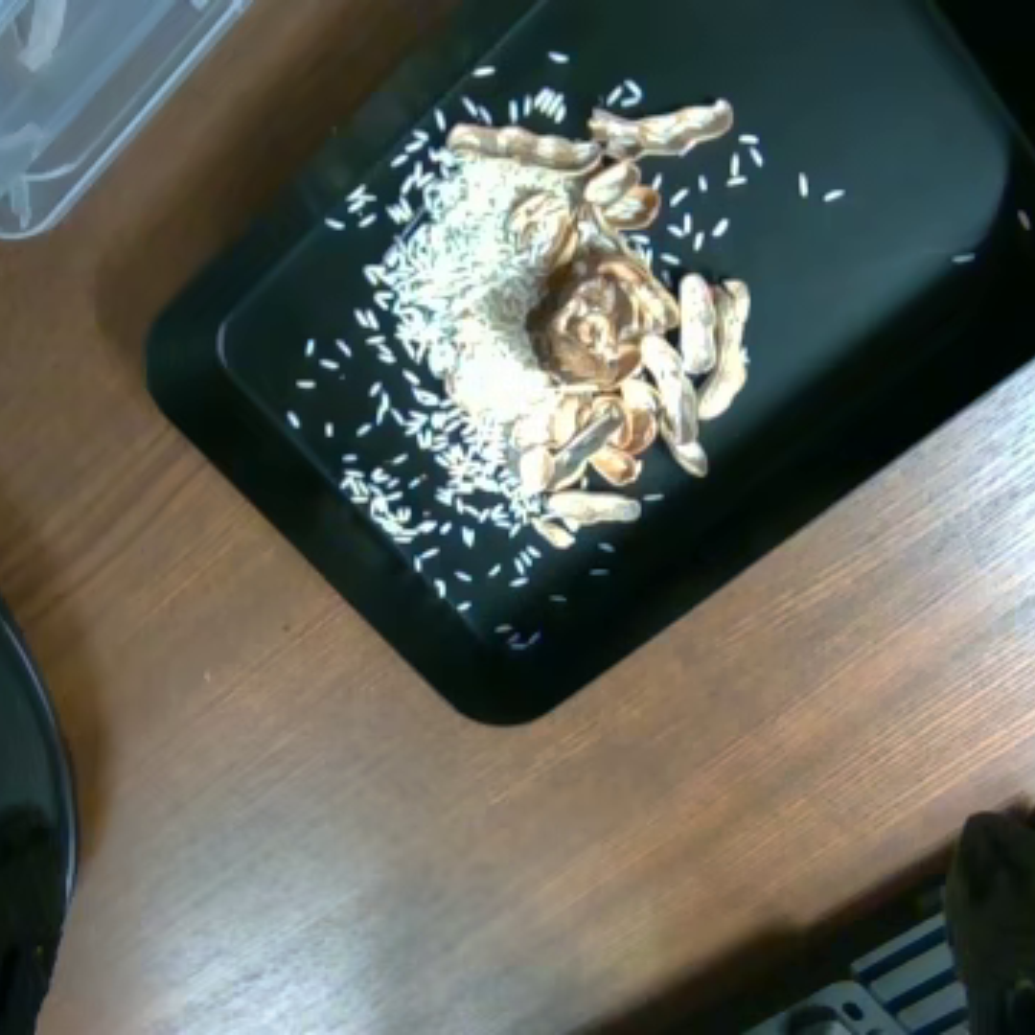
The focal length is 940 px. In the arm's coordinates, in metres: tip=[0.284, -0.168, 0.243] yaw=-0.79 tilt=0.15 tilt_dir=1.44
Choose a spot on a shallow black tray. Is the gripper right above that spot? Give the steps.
Shallow black tray: at (941, 110)
Going straight down, the gripper lands at: (567, 402)
Error right in the image ≈ 0.113 m
Error up in the image ≈ 0.094 m
Image right, in the arm's axes = (cos(yaw), sin(yaw)) = (cos(-0.79), sin(-0.79)) = (0.704, -0.710)
Image up, in the arm's axes = (-sin(yaw), cos(yaw)) = (0.710, 0.704)
Move = error right · image right + error up · image up = 0.113 · (0.704, -0.710) + 0.094 · (0.710, 0.704) = (0.146, -0.014) m
Target = tip + move = (0.284, -0.168) + (0.146, -0.014) = (0.430, -0.182) m
Length of the move = √(0.146² + (-0.014)²) = 0.147 m
Lined up (within 0.02 m)? 0.147 ≥ 0.02, so no
